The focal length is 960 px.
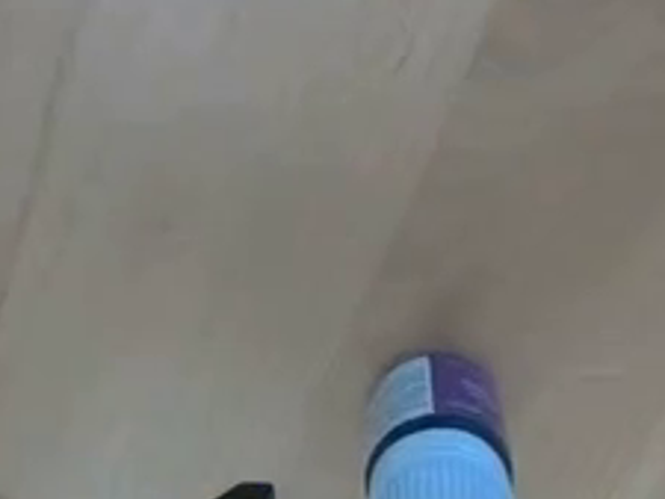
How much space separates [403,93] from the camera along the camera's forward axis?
0.13 meters

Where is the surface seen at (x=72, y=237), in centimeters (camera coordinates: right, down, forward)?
(-3.5, -0.1, 13.5)

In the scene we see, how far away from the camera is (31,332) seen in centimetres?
13.9

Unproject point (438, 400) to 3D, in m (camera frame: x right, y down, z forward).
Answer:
(0.014, 0.019, 0.121)

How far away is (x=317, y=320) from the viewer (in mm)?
136

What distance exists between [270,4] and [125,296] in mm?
44

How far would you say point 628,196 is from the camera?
5.07 inches

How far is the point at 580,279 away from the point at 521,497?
0.116 feet

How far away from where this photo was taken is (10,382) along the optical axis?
14.1cm

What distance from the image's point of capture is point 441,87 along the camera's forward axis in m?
0.13

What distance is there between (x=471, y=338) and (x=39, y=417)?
6.5 cm

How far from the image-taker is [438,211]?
131 mm

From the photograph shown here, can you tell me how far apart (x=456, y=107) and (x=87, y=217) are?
52mm

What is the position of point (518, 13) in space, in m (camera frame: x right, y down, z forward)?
(0.024, -0.030, 0.124)

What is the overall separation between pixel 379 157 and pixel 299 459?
0.05 metres

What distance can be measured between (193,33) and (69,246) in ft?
0.11

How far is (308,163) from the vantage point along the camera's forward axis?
13.0 centimetres

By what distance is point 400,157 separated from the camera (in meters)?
0.13
